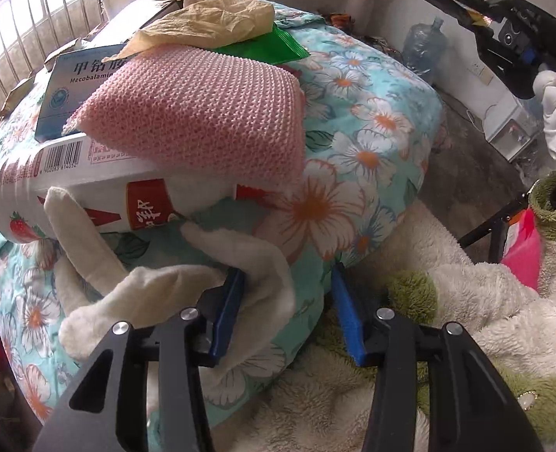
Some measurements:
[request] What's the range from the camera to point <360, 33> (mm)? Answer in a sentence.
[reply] By my estimate, point <360, 33> is 1109 millimetres from the camera.
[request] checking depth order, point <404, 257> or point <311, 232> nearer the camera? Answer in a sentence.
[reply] Checking point <404, 257> against point <311, 232>, the one with less depth is point <311, 232>.
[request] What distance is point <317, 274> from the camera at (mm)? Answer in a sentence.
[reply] Looking through the camera, point <317, 274> is about 135 millimetres away.
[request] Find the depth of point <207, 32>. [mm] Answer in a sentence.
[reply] The distance from the camera to point <207, 32> is 122 millimetres.
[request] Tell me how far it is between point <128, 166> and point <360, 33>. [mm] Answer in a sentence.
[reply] The direct distance between point <128, 166> and point <360, 33> works out to 1693 millimetres.
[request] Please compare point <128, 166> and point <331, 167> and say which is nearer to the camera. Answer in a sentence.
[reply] Depth-wise, of point <128, 166> and point <331, 167>, the nearer is point <128, 166>.
